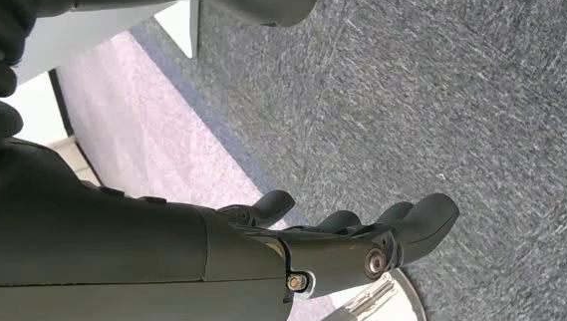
Which one is closer to the lens, the surface at (152, 119) or the surface at (191, 125), in this image?
The surface at (191, 125).
Could you estimate how far the surface at (319, 178) is from the camera?
109 centimetres.
How far do you reckon the surface at (152, 119) is from the surface at (457, 64)?
153 centimetres.
How far is the surface at (227, 160) from me, looking through this camera?
149 centimetres.
How far back from the lens is the surface at (457, 64)?
66 centimetres.
Depth to the surface at (431, 43), please.
68 centimetres.
Is the surface at (432, 151) in excess of 100 centimetres from the lens?
No.
